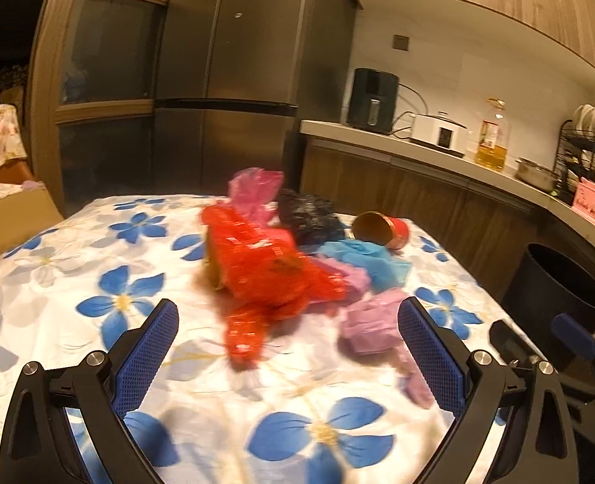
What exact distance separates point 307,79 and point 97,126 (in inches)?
35.62

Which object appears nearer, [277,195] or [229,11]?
[277,195]

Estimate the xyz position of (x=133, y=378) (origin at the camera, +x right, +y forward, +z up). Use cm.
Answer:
(-5.2, 6.6, -4.5)

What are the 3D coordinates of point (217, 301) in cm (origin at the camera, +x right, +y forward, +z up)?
(-7.6, 24.4, -5.8)

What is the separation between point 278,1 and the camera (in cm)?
62.7

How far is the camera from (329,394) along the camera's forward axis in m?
0.18

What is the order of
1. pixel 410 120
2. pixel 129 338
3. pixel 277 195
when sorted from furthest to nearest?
pixel 410 120 → pixel 277 195 → pixel 129 338

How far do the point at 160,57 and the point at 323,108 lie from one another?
80.7 cm

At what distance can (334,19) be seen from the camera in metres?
0.84

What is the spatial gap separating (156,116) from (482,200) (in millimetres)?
1411

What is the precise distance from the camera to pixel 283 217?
356mm

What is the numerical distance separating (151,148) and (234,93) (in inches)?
23.77

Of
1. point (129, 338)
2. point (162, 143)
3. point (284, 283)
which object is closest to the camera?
point (129, 338)

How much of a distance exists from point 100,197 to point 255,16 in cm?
103.9

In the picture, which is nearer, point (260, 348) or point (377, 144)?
point (260, 348)

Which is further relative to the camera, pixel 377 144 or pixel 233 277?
pixel 377 144

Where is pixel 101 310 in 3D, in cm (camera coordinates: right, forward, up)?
(-17.3, 18.5, -6.4)

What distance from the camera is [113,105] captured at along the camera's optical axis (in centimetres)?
84.1

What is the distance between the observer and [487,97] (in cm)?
99.3

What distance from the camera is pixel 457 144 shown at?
3.062ft

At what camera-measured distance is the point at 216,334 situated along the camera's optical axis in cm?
20.9

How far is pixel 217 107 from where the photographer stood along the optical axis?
88.0 cm

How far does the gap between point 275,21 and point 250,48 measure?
0.13m
